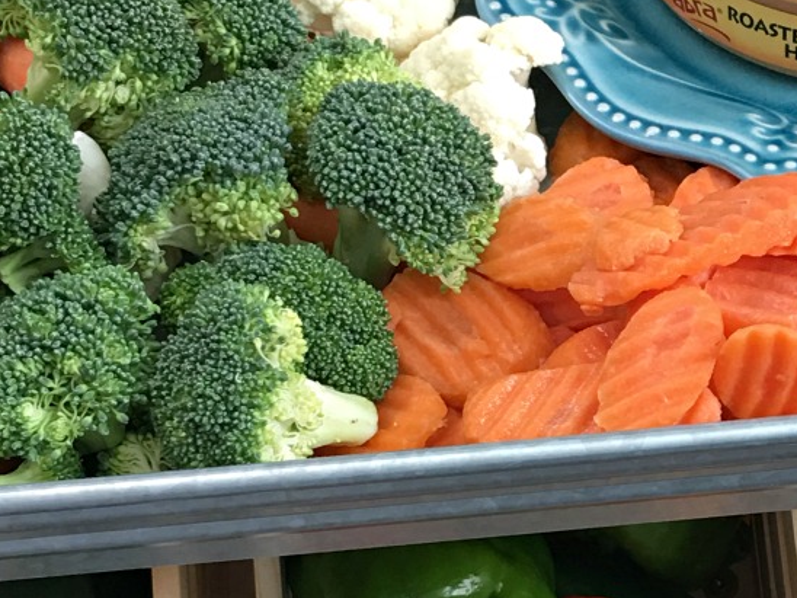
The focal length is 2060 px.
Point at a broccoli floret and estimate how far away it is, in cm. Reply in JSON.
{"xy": [245, 386], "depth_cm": 50.6}
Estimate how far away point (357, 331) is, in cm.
53.5
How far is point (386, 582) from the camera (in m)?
0.575
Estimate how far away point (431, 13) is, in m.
0.580
